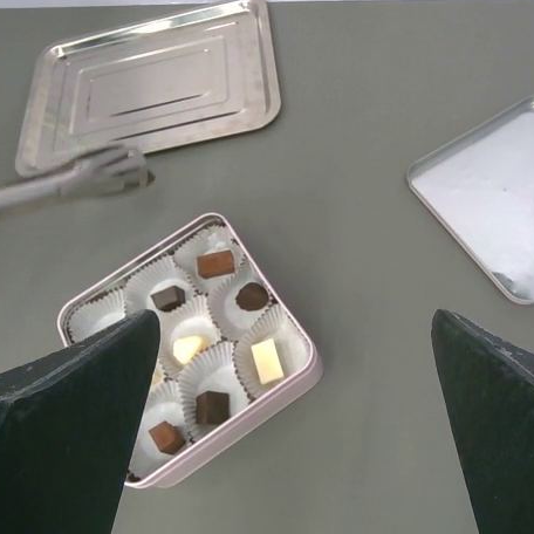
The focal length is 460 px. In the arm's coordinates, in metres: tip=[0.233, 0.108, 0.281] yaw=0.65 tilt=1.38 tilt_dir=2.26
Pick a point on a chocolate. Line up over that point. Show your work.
Chocolate: at (213, 404)
Spot straight below the gripper: (350, 436)
Offset right in the picture ~ -0.115 m
Offset up in the picture ~ 0.024 m
Picture right, in the arm's axes = (cos(yaw), sin(yaw)) = (cos(0.65), sin(0.65)) = (0.796, 0.605)
Picture up, in the arm's axes = (-sin(yaw), cos(yaw)) = (-0.605, 0.796)
Move = offset right * picture right + offset up * picture up = -0.115 * (0.796, 0.605) + 0.024 * (-0.605, 0.796) = (-0.106, -0.050) m
New position = tip + move = (0.233, 0.108) + (-0.106, -0.050) = (0.127, 0.058) m
Length of the move = sqrt((-0.106)**2 + (-0.050)**2) = 0.117 m
Lined up before moving (within 0.02 m)? 0.117 >= 0.02, so no
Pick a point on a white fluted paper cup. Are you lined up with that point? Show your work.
White fluted paper cup: at (210, 372)
Spot straight below the gripper: (350, 436)
Offset right in the picture ~ -0.123 m
Offset up in the picture ~ 0.053 m
Picture right, in the arm's axes = (cos(yaw), sin(yaw)) = (cos(0.65), sin(0.65)) = (0.796, 0.605)
Picture up, in the arm's axes = (-sin(yaw), cos(yaw)) = (-0.605, 0.796)
Move = offset right * picture right + offset up * picture up = -0.123 * (0.796, 0.605) + 0.053 * (-0.605, 0.796) = (-0.130, -0.032) m
New position = tip + move = (0.233, 0.108) + (-0.130, -0.032) = (0.103, 0.076) m
Length of the move = sqrt((-0.130)**2 + (-0.032)**2) = 0.134 m
Lined up (within 0.02 m)? 0.134 >= 0.02, so no
